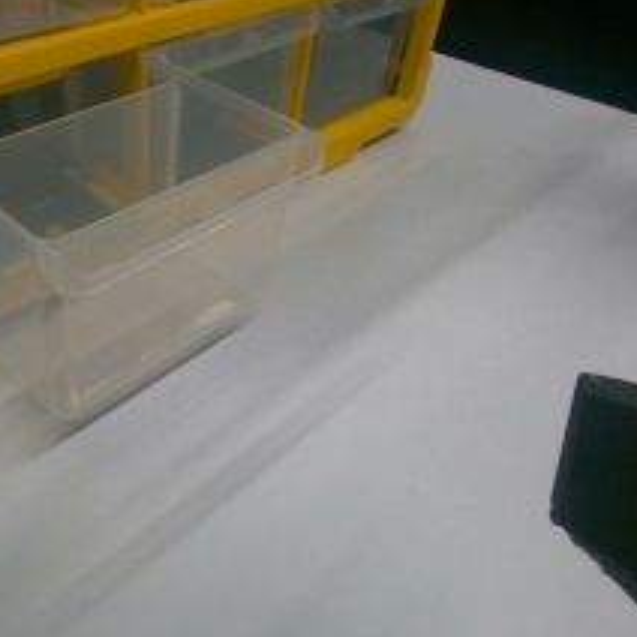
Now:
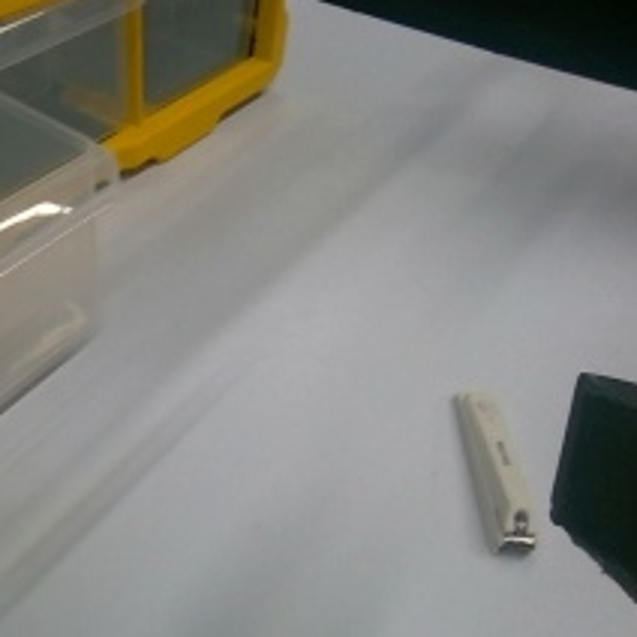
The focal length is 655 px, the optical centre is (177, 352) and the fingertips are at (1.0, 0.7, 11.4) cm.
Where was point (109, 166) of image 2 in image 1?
[313, 149]
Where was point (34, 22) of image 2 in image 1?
[231, 35]
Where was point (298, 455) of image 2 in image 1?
[439, 442]
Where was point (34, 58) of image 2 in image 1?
[227, 67]
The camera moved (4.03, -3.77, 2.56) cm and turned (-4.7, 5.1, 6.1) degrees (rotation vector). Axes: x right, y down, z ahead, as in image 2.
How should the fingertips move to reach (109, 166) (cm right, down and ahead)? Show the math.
In image 1: (313, 149)
Lens distortion: small
With the camera's turn undone = (313, 149) rotated by (4.7, -5.1, -6.1) degrees = (231, 81)
Shift in x = 231 - 109 = 122 px
Pixels from centre = 231 - 177 = 54 px
Depth = (focal length × move right - pixels from centre × move ahead) / shift = (655 × 4.03 - 54 × 2.56) / 122 = (2639.65 - 138.24) / 122 = 2501.41 / 122 = 20.5 cm
Right of the camera = (x - centre x) × depth / focal length = (109 - 177) × 20.5 / 655 = -2.1 cm
Down from the camera = (y - centre y) × depth / focal length = (166 - 352) × 20.5 / 655 = -5.8 cm
From the fingertips = (right, down, depth) - fingertips = (-2.1, -5.8, 20.5) - (1.0, 0.7, 11.4) = (-3.1, -6.5, 9.1) cm
Between the fingers? no
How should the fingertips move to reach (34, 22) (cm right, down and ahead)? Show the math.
In image 1: (231, 35)
Lens distortion: small
With the camera's turn undone = (231, 35) rotated by (4.7, -5.1, -6.1) degrees = (135, -35)
Shift in x = 135 - 34 = 101 px
Pixels from centre = 135 - 177 = -42 px
Depth = (focal length × move right - pixels from centre × move ahead) / shift = (655 × 4.03 - (-42) × 2.56) / 101 = (2639.65 - (-107.52)) / 101 = 2747.17 / 101 = 27.2 cm
Right of the camera = (x - centre x) × depth / focal length = (34 - 177) × 27.2 / 655 = -5.9 cm
Down from the camera = (y - centre y) × depth / focal length = (22 - 352) × 27.2 / 655 = -13.7 cm
From the fingertips = (right, down, depth) - fingertips = (-5.9, -13.7, 27.2) - (1.0, 0.7, 11.4) = (-6.9, -14.4, 15.8) cm
Between the fingers? no
